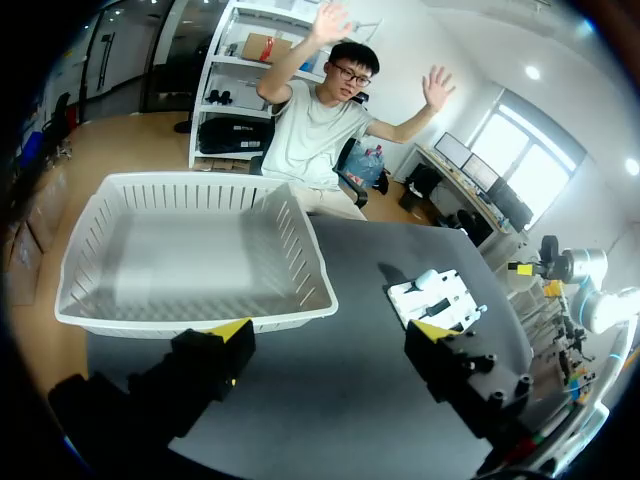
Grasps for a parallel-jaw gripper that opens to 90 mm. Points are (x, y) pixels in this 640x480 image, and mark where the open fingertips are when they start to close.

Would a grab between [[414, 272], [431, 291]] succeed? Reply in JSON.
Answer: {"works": true}

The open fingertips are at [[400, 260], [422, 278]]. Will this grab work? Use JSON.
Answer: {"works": false, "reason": "finger_hits_object"}

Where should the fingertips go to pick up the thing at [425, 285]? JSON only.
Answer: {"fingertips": [[420, 270], [427, 294]]}

